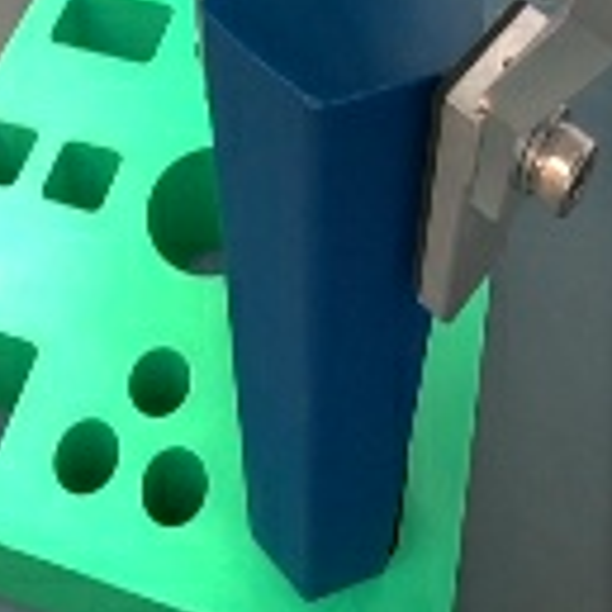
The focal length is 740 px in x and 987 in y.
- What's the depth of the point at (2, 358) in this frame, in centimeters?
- 28.5 cm
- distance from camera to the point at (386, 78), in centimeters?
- 11.7 cm
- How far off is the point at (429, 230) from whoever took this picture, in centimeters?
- 13.4 cm
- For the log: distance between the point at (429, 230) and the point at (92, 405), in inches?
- 6.4 in
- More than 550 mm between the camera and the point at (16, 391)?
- no
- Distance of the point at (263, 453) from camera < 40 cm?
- yes
